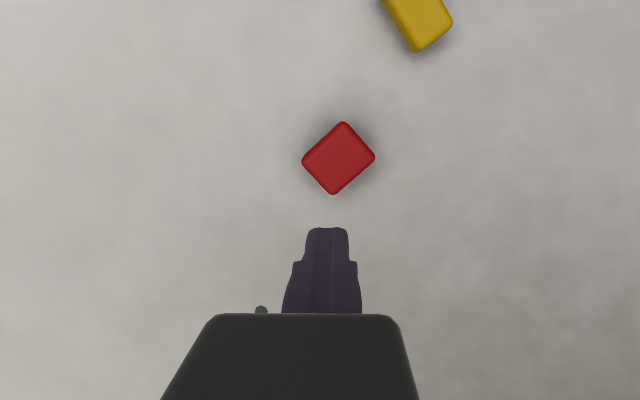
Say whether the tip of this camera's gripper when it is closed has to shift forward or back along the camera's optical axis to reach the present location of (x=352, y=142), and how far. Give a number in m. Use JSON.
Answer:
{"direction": "forward", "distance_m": 0.059}

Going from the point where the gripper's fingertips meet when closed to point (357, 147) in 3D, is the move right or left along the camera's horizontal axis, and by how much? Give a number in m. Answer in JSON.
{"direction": "right", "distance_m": 0.024}

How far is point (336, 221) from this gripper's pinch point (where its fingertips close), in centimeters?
10.9

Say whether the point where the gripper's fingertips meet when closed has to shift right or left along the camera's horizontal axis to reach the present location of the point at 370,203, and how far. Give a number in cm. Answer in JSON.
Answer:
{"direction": "right", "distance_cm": 4.1}

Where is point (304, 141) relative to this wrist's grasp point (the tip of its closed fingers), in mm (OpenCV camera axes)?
(-18, -73, 89)

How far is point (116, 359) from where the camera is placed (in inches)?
12.91

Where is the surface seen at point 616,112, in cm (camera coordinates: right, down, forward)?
(24.0, -7.1, 24.2)

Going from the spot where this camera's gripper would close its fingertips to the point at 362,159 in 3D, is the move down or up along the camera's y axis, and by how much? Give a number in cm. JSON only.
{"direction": "up", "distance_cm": 5.4}

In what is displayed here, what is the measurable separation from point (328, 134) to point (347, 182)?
0.040m

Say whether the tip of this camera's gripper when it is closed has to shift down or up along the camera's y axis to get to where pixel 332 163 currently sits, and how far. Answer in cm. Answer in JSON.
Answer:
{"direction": "up", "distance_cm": 5.1}

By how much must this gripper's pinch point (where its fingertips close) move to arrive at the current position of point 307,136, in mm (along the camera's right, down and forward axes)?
(-15, -77, 88)

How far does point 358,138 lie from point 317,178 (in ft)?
0.144

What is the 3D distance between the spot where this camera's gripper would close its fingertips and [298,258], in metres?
0.127

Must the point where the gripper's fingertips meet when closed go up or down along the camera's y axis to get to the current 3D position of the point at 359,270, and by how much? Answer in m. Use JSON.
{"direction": "down", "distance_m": 0.045}

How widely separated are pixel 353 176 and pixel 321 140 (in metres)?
0.037

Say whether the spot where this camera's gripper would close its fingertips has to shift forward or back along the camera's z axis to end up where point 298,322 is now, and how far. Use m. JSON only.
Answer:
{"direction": "back", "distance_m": 0.121}

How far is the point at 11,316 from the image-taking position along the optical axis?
0.316 m

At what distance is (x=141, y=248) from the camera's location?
28.9 cm

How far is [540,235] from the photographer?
274 millimetres

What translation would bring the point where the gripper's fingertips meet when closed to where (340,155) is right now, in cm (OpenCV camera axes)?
(1.1, -5.7, 6.2)
